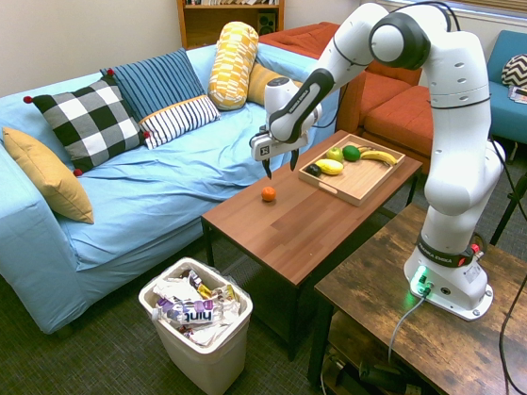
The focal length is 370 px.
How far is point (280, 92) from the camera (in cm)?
106.6
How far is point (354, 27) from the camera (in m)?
0.81
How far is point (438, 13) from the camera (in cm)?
73.5
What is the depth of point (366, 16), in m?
0.79
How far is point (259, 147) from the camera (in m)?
1.17
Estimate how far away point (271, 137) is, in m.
1.17
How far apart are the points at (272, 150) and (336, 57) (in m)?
0.41
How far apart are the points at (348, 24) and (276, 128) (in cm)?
31.9
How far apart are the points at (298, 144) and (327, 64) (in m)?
0.39
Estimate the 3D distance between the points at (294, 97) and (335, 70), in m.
0.12
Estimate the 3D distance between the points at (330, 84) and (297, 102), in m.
0.10
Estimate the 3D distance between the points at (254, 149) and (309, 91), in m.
0.33
